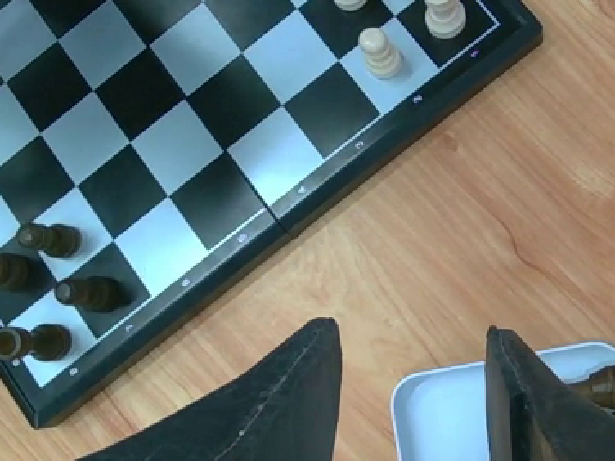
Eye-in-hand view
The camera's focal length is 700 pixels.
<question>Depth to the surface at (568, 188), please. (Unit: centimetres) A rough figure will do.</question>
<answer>29 centimetres</answer>
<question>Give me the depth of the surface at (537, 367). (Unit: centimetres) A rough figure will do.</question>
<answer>11 centimetres</answer>
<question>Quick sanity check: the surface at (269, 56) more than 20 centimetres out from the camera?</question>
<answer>yes</answer>
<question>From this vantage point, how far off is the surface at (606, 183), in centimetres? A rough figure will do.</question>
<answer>29 centimetres</answer>
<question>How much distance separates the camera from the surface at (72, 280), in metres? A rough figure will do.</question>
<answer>0.32 metres</answer>
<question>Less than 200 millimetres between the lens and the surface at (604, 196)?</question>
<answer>no</answer>
